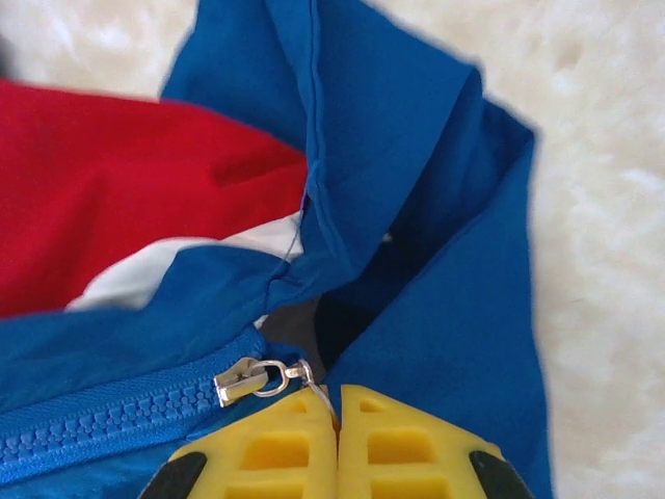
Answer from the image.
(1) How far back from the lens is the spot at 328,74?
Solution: roughly 16.8 cm
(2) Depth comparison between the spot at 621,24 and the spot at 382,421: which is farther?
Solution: the spot at 621,24
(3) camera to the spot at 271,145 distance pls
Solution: roughly 20.6 cm
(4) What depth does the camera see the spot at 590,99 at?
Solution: roughly 20.9 cm
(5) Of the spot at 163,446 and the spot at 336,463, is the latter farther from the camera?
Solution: no
